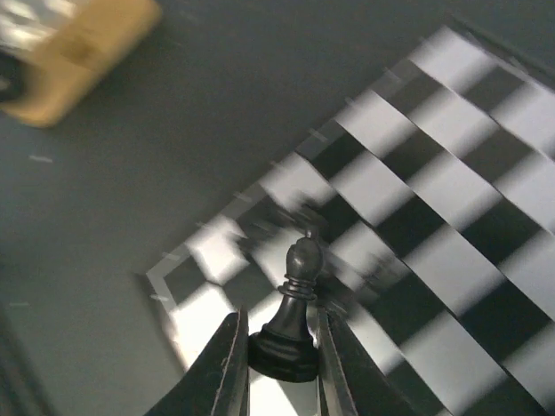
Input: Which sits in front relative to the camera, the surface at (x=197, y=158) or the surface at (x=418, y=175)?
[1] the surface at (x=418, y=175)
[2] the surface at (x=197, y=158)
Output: [1] the surface at (x=418, y=175)
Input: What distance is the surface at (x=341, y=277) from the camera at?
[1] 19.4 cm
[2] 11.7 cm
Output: [1] 19.4 cm
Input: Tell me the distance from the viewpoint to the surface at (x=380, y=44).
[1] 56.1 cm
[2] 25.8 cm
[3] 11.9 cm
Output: [2] 25.8 cm
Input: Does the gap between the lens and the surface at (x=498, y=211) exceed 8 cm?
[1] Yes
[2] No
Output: [1] Yes
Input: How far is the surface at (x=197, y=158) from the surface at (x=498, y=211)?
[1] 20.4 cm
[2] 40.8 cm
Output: [1] 20.4 cm
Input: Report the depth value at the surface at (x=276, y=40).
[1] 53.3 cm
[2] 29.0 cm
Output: [2] 29.0 cm
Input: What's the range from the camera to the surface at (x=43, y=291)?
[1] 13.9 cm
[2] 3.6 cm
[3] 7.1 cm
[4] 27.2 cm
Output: [4] 27.2 cm
